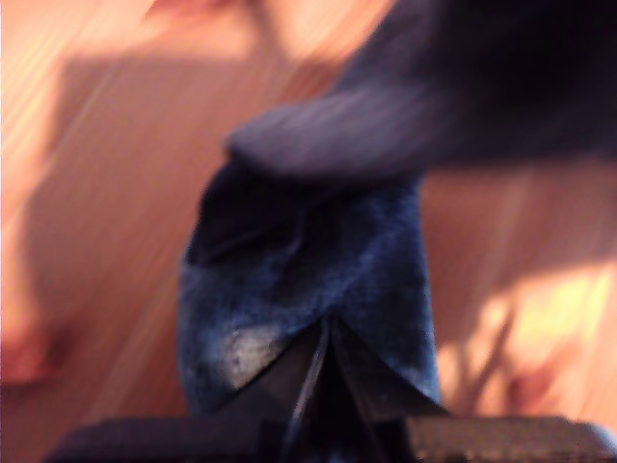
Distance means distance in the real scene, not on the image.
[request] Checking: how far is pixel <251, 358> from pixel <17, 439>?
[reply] Close to 6.4 cm.
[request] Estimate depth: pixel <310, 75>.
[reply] 15.1 cm, roughly.
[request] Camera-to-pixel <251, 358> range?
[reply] Estimated at 11.8 cm.
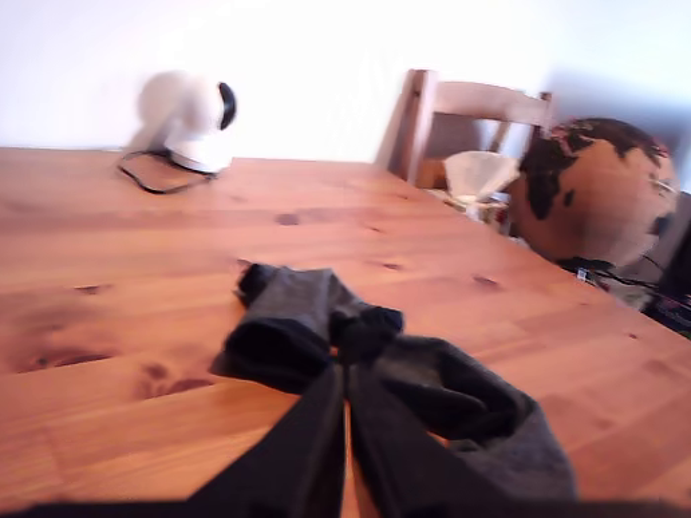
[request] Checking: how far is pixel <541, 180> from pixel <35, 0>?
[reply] Close to 73.3 cm.
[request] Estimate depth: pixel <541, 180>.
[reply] 96.6 cm, roughly.
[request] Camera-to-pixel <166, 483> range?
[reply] Estimated at 31.6 cm.
